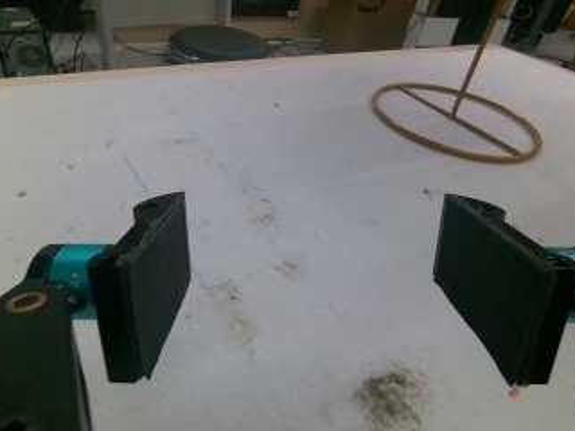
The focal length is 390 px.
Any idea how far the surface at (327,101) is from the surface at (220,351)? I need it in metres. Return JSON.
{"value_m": 0.286}
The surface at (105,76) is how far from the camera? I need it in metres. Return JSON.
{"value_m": 0.348}
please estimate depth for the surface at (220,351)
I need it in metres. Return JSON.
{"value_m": 0.154}
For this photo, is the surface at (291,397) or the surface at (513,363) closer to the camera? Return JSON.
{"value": "surface at (513,363)"}
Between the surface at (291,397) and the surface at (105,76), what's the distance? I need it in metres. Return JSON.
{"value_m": 0.328}
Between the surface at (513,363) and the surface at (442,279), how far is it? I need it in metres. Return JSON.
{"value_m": 0.033}
